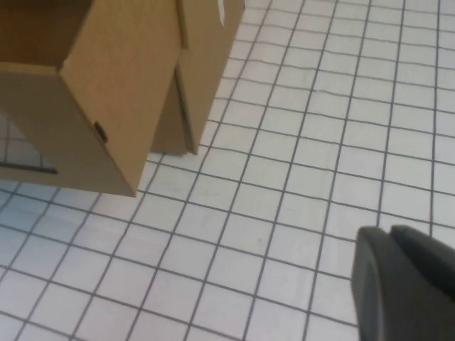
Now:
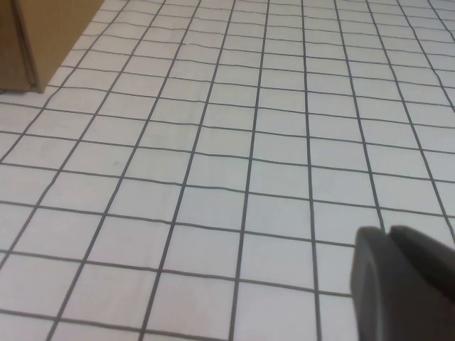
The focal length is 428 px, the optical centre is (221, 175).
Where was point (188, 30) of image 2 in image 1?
[319, 70]
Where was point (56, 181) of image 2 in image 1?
[216, 257]
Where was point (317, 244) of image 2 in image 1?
out of view
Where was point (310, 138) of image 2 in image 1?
[433, 224]
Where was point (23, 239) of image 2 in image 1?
[198, 313]
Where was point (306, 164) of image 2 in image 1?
hidden
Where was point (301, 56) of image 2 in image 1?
[432, 109]
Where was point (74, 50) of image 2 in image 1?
[217, 99]
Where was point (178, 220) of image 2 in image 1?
[312, 310]
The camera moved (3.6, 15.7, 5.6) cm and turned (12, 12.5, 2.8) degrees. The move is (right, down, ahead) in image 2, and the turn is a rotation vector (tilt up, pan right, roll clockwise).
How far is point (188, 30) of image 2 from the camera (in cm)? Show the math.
In image 1: (319, 70)
Lens distortion: small
With the camera's turn undone = (319, 70) rotated by (-12, -12.5, -2.8) degrees = (219, 161)
Shift in y = 161 - 30 = 131 px
Pixels from centre = 161 - 175 = -14 px
Depth = (focal length * move down - pixels from centre * move ahead) / shift = (428 * 15.7 - (-14) * 5.6) / 131 = (6719.6 - (-78.4)) / 131 = 6798 / 131 = 51.9 cm
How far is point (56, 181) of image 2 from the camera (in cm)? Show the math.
In image 1: (216, 257)
Lens distortion: small
With the camera's turn undone = (216, 257) rotated by (-12, -12.5, -2.8) degrees = (124, 362)
Shift in y = 362 - 181 = 181 px
Pixels from centre = 362 - 175 = 187 px
Depth = (focal length * move down - pixels from centre * move ahead) / shift = (428 * 15.7 - 187 * 5.6) / 181 = (6719.6 - 1047.2) / 181 = 5672.4 / 181 = 31.3 cm
